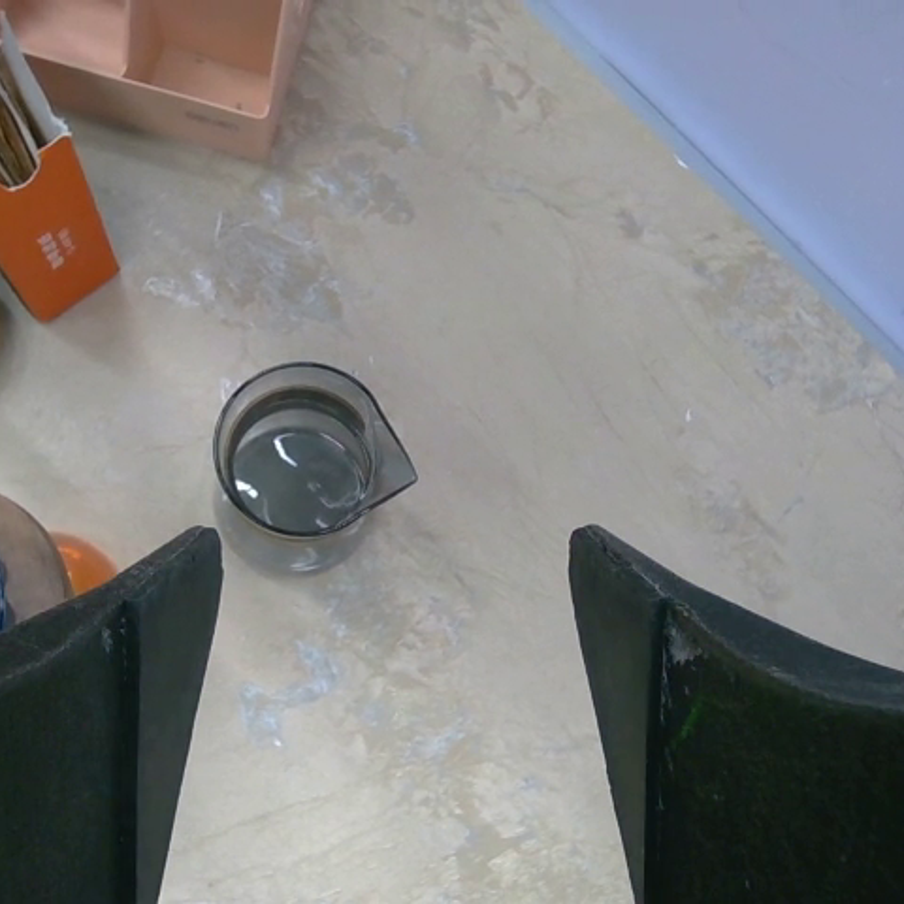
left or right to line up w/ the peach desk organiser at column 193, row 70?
left

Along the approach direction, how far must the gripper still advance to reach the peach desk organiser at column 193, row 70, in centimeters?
40.3

